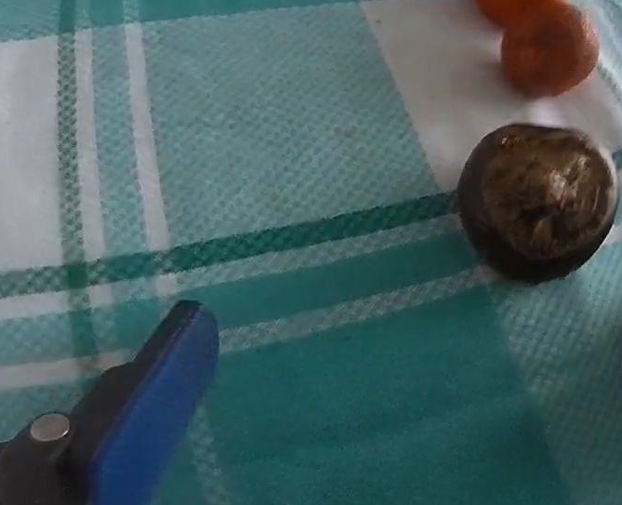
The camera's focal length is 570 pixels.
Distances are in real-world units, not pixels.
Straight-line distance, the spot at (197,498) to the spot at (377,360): 5.3 cm.
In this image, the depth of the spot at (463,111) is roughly 16.6 cm.
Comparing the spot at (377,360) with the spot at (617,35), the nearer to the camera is the spot at (377,360).
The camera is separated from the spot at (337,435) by 12.5 cm.
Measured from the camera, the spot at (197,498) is 11.6 cm away.
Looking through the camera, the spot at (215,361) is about 12.1 cm away.
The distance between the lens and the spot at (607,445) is 12.7 cm.
